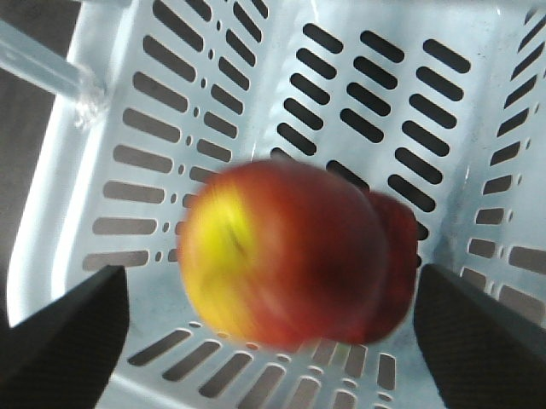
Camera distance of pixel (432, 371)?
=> Looks like 0.106 m.
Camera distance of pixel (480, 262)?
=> Looks like 0.230 m.
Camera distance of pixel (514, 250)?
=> Looks like 0.195 m.
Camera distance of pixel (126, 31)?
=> Looks like 0.179 m.
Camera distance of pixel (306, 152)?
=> Looks like 0.302 m.
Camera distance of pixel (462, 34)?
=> Looks like 0.284 m.
